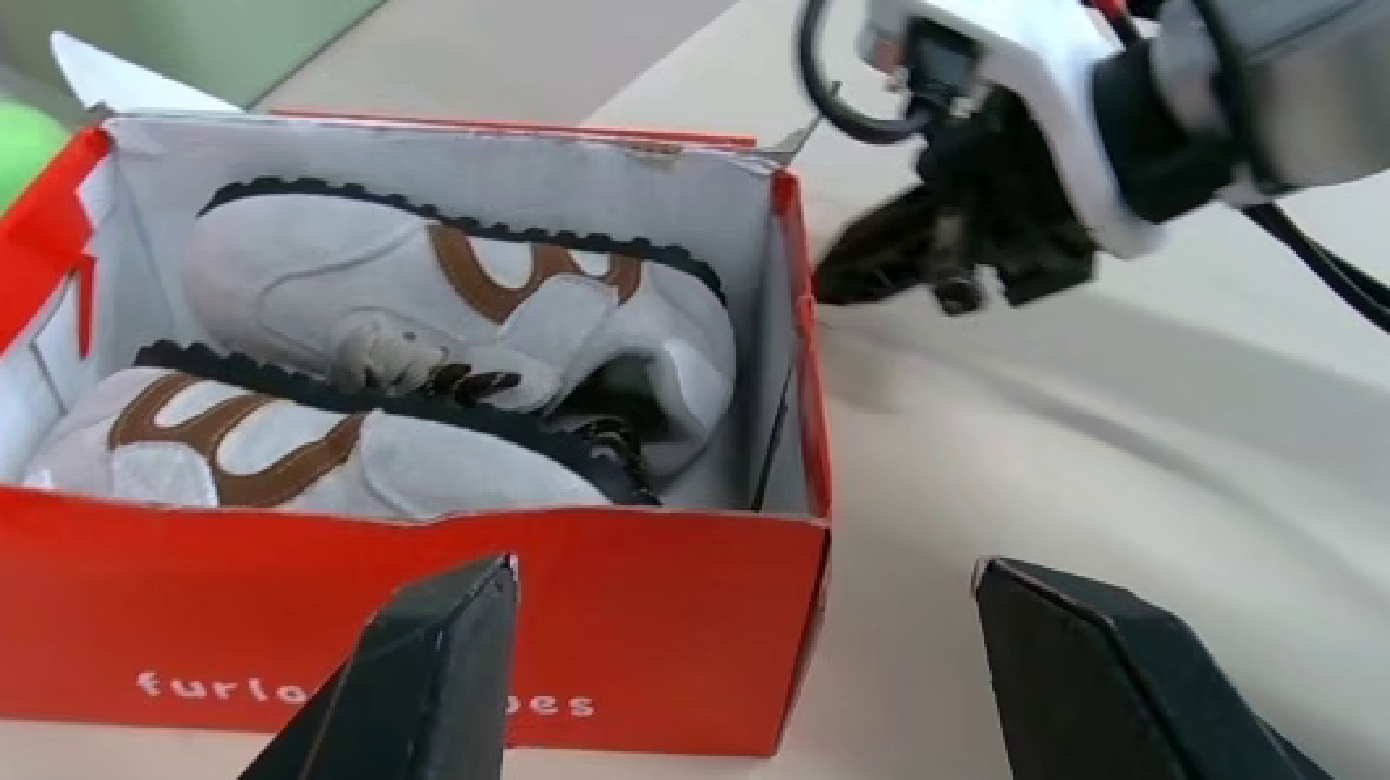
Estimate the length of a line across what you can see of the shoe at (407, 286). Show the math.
Physical span ≈ 14.6 cm
Endpoints: (197, 226), (732, 380)
Span in pixels = √((732 - 197)² + (380 - 226)²) = 557 px
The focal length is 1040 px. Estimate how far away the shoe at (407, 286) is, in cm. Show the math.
Depth = focal length · physical span / span in pixels = 1040 · 14.6 / 557 = 27.3 cm
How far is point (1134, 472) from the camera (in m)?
0.328
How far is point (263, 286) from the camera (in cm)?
26.6
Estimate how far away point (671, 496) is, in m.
0.288
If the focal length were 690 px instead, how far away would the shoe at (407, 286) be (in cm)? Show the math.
Depth = focal length · physical span / span in pixels = 690 · 14.6 / 557 = 18.1 cm
